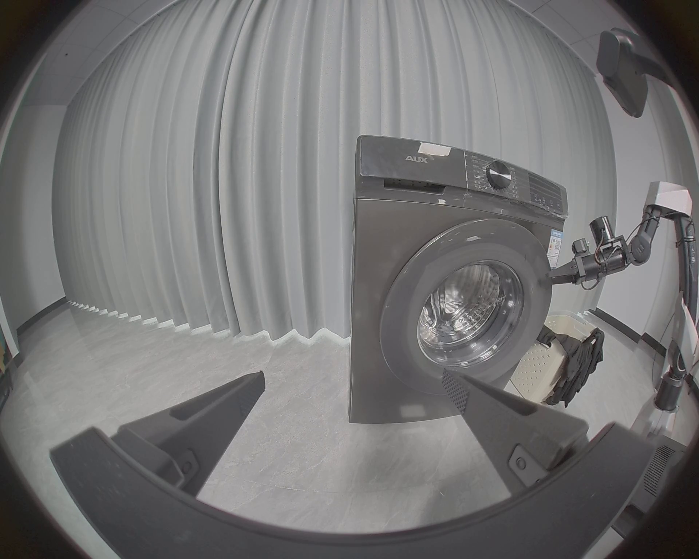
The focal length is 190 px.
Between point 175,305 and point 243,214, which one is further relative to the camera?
point 175,305

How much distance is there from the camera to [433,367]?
1.477ft

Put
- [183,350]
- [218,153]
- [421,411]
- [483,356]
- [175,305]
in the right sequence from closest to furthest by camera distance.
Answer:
1. [483,356]
2. [421,411]
3. [218,153]
4. [183,350]
5. [175,305]

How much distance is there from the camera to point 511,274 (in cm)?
36.7

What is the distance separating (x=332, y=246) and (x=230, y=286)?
59.0 cm

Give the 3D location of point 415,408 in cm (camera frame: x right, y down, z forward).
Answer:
(22.1, 43.0, 53.7)

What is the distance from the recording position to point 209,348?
89.2 centimetres

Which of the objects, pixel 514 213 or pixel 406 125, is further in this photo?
pixel 406 125

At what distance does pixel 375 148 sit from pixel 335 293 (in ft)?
2.437

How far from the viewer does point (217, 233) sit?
0.800 meters

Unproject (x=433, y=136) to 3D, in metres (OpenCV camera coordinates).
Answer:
(0.389, -0.661, 0.702)

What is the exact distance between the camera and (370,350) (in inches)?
17.68

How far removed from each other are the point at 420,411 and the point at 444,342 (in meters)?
0.267

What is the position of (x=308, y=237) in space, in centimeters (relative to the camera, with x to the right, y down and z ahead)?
(-19.6, -20.0, 89.2)

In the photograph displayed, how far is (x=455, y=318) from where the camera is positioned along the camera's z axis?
539 mm

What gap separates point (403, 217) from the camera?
1.138 feet

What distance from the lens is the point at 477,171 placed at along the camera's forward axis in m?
0.306

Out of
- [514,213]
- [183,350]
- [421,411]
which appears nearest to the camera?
[514,213]

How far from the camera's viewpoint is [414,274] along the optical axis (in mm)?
355

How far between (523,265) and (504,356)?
0.264m

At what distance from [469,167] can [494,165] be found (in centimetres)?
6.4

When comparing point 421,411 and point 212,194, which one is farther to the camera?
point 212,194

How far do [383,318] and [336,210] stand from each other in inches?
24.26
